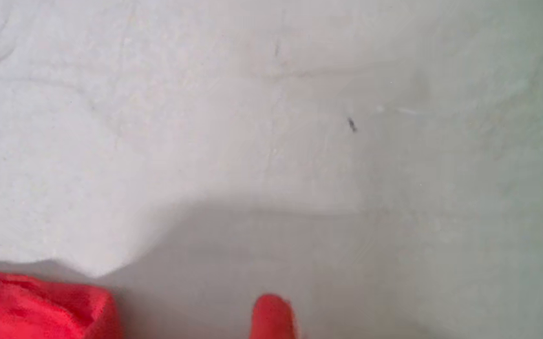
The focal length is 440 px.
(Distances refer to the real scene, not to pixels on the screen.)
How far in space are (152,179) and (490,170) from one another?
4.38 inches

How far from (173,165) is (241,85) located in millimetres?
35

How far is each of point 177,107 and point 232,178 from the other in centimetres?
3.2

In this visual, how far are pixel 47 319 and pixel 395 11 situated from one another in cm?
15.5

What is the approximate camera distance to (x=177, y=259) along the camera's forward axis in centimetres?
15.0

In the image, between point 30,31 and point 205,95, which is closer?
point 205,95

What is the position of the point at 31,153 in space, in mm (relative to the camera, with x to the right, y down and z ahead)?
(-92, -6, 170)

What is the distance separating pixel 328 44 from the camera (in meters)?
0.146

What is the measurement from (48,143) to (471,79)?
152 millimetres

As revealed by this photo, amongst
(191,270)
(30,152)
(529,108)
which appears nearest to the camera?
(529,108)

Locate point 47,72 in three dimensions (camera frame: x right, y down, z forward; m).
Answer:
(-0.087, -0.035, 0.173)

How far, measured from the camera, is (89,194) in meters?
0.162

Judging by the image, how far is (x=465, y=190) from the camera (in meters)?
0.129

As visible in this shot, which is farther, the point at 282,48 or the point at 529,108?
the point at 282,48

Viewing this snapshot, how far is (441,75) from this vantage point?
0.135 m

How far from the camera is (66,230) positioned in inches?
6.37

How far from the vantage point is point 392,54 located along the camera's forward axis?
0.140 m

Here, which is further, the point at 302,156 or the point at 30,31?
the point at 30,31

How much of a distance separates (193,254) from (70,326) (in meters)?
0.050

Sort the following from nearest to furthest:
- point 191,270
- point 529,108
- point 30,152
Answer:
1. point 529,108
2. point 191,270
3. point 30,152

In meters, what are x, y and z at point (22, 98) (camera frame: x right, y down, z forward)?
(-0.098, -0.026, 0.175)

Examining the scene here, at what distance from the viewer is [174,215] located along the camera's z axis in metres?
0.152

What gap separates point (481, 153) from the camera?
0.129m
